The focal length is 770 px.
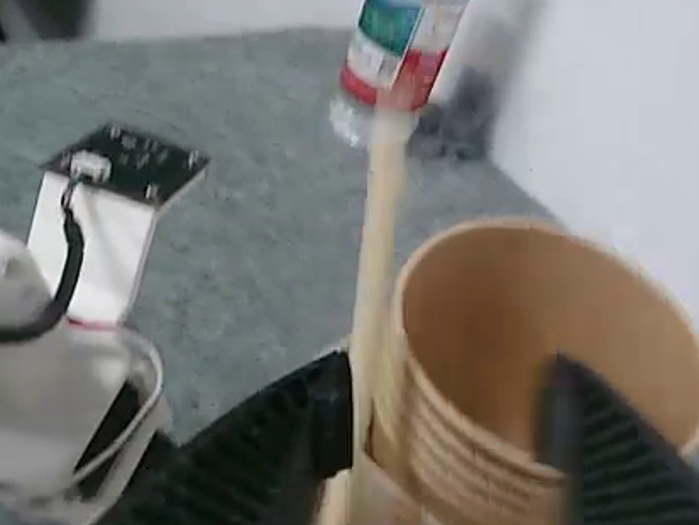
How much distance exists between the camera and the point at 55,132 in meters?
0.453

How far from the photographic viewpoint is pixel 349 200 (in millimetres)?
467

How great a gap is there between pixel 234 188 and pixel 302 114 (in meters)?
0.094

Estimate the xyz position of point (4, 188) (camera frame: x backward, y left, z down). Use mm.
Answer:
(-414, 181, -39)

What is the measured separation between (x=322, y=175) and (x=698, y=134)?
0.718 feet

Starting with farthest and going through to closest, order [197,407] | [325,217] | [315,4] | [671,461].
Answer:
1. [315,4]
2. [325,217]
3. [197,407]
4. [671,461]

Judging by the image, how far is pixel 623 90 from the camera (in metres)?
0.438

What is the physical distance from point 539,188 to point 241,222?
20.2cm

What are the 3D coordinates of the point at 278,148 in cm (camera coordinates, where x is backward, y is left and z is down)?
(-48.8, 4.5, -7.3)

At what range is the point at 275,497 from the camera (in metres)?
0.095

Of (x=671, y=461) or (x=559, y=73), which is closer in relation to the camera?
(x=671, y=461)

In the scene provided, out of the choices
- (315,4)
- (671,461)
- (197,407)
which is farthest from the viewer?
(315,4)

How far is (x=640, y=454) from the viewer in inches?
3.82

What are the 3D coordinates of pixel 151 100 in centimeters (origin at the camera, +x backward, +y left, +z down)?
(-49.4, 12.7, -10.4)

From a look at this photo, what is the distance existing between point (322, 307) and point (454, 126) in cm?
20.9

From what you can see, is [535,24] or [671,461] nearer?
[671,461]

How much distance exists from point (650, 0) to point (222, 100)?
10.71 inches

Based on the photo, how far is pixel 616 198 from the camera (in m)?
0.460

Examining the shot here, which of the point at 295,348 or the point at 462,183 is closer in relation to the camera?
the point at 295,348

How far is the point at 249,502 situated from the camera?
9.3 cm

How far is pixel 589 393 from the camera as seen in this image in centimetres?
11.0

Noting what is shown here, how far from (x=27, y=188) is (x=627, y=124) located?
1.106 ft

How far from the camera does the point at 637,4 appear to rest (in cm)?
41.7
